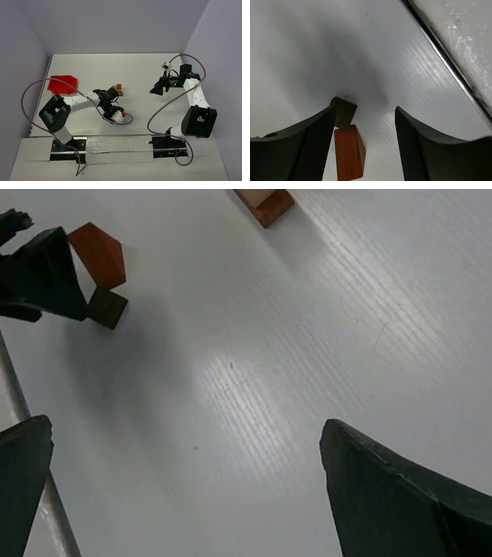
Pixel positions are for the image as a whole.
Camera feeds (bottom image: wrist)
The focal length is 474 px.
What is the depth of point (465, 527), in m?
0.068
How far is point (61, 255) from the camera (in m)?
0.360
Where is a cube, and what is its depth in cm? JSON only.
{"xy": [108, 306], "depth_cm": 41.4}
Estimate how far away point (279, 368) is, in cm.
33.6
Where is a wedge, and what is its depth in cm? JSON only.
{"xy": [98, 254], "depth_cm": 41.8}
